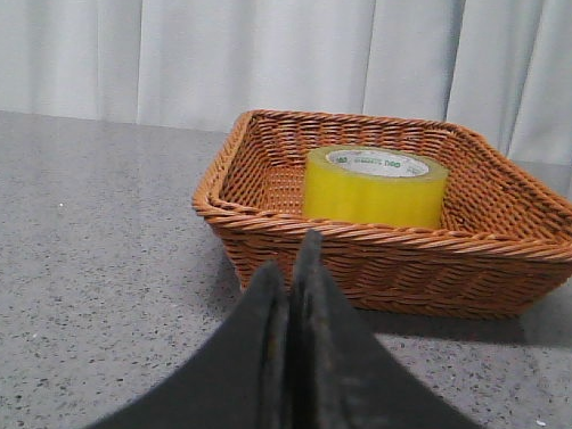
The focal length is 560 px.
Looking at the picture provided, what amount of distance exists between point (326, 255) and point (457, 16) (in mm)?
543

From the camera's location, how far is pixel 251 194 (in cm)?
46.1

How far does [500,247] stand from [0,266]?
30.6cm

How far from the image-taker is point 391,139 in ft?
1.978

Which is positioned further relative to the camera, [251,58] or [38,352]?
[251,58]

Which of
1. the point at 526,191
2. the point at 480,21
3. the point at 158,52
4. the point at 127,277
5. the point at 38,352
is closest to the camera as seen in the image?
the point at 38,352

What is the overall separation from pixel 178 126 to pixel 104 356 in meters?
0.549

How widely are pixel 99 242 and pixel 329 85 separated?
0.445 meters

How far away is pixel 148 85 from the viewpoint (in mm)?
777

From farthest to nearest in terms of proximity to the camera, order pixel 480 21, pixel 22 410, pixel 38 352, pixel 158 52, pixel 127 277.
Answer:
1. pixel 158 52
2. pixel 480 21
3. pixel 127 277
4. pixel 38 352
5. pixel 22 410

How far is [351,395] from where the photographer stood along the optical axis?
0.234 feet

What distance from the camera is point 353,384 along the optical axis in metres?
0.074

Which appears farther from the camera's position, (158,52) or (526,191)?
(158,52)

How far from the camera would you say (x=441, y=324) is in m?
0.340

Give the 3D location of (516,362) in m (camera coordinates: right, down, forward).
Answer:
(0.126, 0.081, 0.311)

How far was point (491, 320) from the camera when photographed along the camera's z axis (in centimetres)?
35.1

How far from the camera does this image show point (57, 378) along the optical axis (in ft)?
0.888

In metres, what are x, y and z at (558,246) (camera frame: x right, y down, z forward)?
(0.146, 0.017, 0.300)

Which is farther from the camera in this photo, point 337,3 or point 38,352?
point 337,3

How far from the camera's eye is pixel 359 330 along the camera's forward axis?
0.091 meters

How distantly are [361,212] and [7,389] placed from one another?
24.1 centimetres

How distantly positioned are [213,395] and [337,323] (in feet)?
0.092

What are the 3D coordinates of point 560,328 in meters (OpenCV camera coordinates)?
(0.169, 0.070, 0.349)
